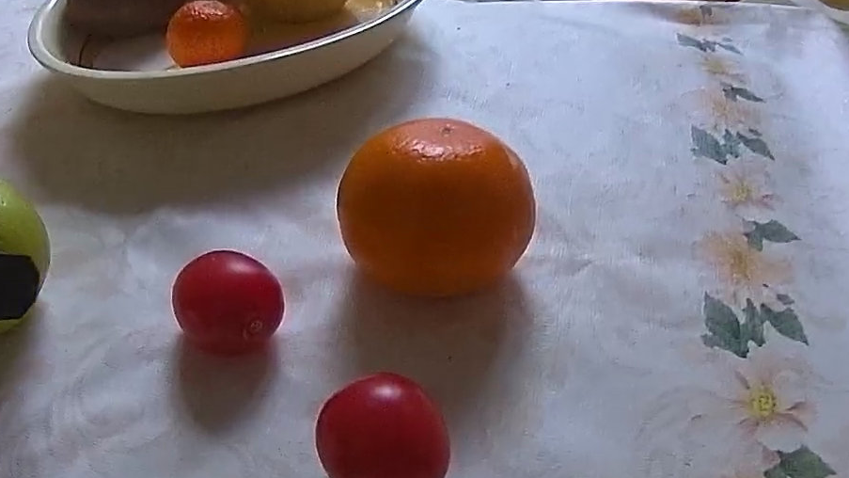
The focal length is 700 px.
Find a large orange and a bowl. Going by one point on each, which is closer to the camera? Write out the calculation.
Large orange: pixel (436, 200), depth ≈ 18.3 cm
Bowl: pixel (160, 82), depth ≈ 23.2 cm
Comparison: 18.3 < 23.2
Closer to the camera: large orange
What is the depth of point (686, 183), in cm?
24.7
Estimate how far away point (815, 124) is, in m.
0.274
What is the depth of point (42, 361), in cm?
19.2
